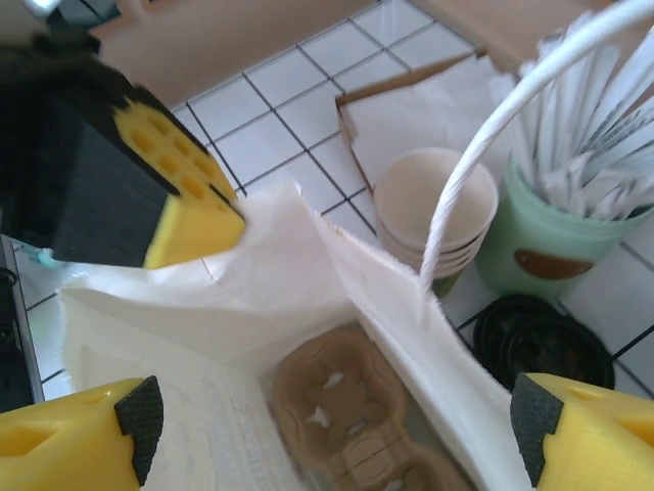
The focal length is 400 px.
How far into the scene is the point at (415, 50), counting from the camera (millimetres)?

~606 millimetres

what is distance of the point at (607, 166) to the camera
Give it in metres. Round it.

~0.31 metres

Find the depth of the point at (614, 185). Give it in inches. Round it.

~9 inches

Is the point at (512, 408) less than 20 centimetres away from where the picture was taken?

Yes

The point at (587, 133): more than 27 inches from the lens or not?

No

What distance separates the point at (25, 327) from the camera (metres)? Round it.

~0.47 metres

